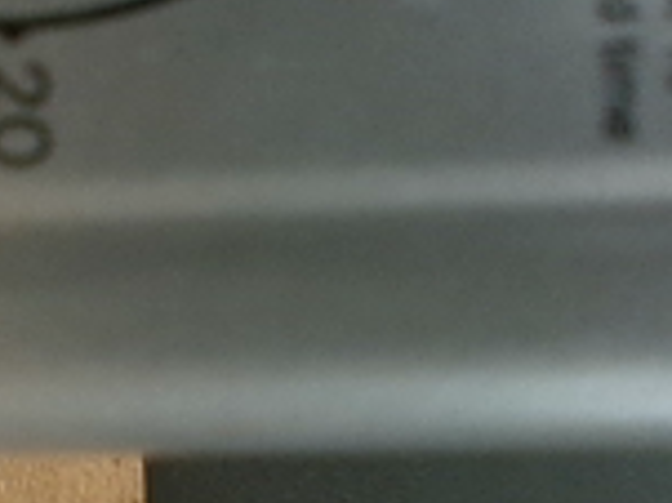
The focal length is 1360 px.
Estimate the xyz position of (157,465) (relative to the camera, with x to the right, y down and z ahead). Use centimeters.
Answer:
(-5.7, 6.9, 43.6)

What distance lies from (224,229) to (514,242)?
0.011 m

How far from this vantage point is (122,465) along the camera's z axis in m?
0.411

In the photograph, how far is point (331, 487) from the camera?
42.4 centimetres

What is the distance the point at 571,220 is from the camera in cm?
5.3

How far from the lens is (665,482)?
40.2cm

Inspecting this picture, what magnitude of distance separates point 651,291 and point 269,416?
0.051ft

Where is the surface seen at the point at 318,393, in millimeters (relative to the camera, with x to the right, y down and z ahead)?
(-1, 6, 54)

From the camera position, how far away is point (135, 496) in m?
0.423

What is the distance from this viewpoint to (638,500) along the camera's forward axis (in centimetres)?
40.4

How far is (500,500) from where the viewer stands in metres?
0.413

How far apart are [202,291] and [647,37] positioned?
20mm

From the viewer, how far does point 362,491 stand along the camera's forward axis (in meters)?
0.422

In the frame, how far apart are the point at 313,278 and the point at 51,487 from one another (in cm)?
31.8

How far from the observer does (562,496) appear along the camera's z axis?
409 mm

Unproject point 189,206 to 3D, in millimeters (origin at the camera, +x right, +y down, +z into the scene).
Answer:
(-6, -2, 54)
